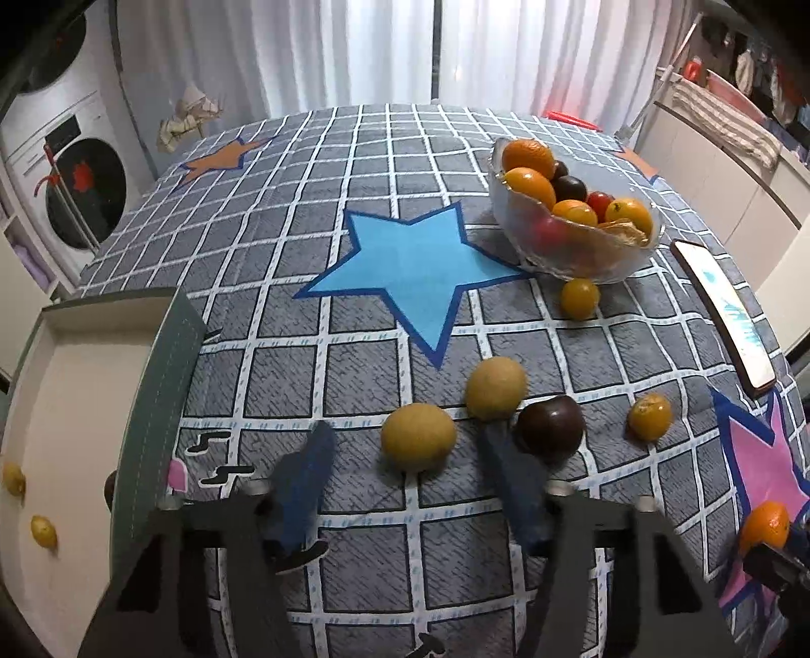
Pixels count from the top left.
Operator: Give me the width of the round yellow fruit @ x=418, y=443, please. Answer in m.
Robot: Just about 0.026 m.
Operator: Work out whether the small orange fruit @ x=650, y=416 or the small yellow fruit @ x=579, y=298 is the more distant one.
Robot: The small yellow fruit is the more distant one.
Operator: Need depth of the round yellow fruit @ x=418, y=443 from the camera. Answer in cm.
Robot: Roughly 10.3 cm from the viewpoint.
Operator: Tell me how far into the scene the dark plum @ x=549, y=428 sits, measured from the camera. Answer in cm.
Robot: The depth is 10.7 cm.
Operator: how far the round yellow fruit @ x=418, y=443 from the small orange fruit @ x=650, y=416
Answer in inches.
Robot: Roughly 4.3 in in a straight line.
